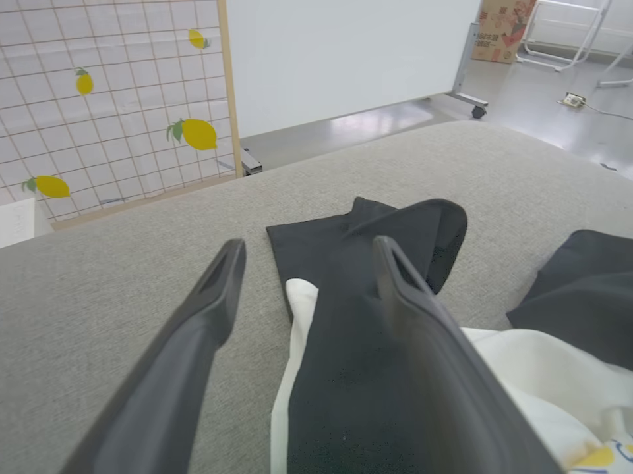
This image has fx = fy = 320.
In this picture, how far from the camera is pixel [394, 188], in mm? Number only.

346

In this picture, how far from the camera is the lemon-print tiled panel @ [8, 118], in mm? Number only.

519

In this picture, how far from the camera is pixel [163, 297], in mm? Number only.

215

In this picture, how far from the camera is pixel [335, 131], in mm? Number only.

1231

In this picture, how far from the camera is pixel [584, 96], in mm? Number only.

1770

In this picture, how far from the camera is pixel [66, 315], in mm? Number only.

200

